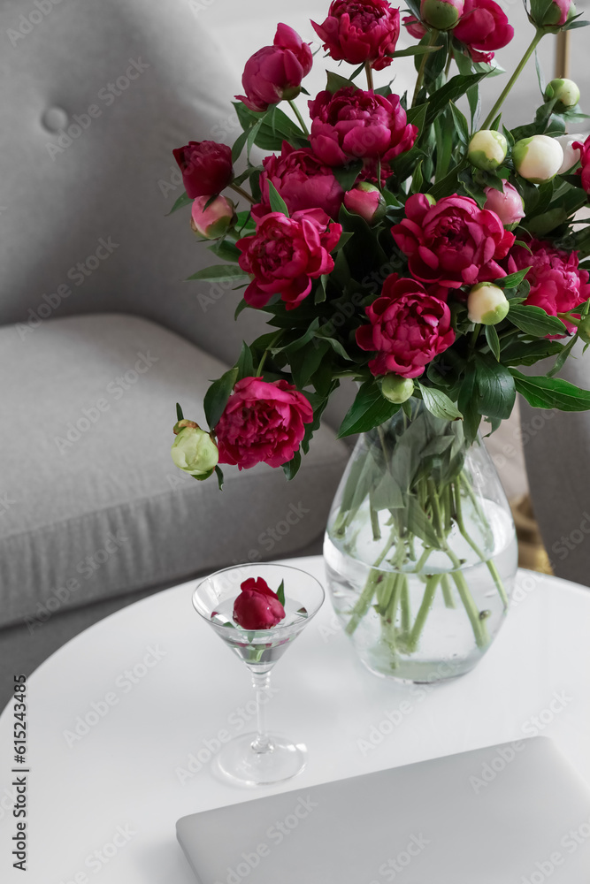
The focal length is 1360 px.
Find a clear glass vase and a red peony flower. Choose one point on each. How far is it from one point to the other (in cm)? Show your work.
Clear glass vase: at (419, 547), depth ≈ 124.9 cm
Red peony flower: at (452, 241), depth ≈ 100.5 cm
Offset in the image plane ≈ 24.4 cm
Depth offset = 124.9 − 100.5 = 24.4 cm
Distance = √(offset in the image plane² + depth offset²) = √(24.4² + 24.4²) = 34.5 cm
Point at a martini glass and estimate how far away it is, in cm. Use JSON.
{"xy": [260, 662], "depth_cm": 121.4}
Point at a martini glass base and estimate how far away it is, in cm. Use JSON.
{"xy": [261, 762], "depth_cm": 123.9}
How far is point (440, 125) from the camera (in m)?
1.133
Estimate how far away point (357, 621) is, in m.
1.295
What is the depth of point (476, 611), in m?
1.276
